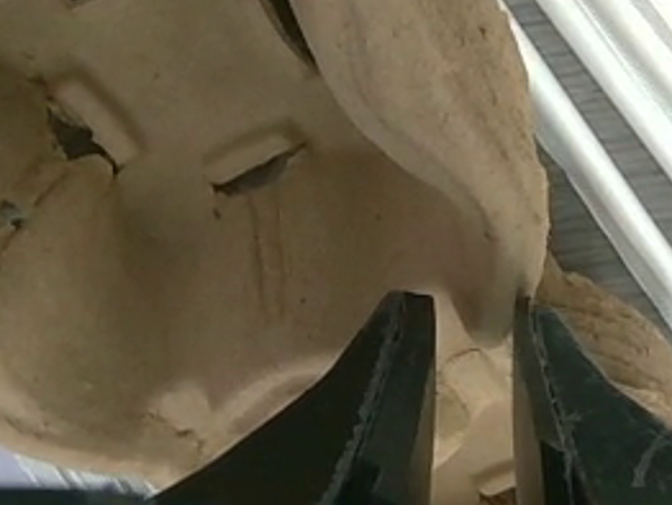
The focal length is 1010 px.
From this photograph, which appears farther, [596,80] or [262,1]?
[596,80]

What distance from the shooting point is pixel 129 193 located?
190 mm

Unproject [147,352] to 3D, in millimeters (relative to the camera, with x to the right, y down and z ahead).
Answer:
(-32, 17, 186)

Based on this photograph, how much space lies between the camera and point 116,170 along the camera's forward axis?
0.189 metres

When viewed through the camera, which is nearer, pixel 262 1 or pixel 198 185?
pixel 262 1

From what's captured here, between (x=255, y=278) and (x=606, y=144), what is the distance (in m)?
0.083

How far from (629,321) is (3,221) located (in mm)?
116

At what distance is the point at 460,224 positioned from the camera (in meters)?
0.152

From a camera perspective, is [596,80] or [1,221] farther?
[596,80]

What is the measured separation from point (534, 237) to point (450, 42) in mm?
34

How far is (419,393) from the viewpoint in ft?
0.365

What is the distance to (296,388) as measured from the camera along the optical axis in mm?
172

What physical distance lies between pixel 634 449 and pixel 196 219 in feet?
0.397

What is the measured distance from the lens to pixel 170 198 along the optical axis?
0.628ft

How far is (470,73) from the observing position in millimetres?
132

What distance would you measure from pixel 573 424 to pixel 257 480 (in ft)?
0.097

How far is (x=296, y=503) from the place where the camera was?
0.076 metres

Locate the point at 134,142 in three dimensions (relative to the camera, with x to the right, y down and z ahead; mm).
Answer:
(-35, -20, 185)

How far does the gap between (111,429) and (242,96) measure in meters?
0.061

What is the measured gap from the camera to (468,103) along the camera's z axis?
0.427 ft

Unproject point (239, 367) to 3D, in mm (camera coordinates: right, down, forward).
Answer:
(-16, 19, 177)
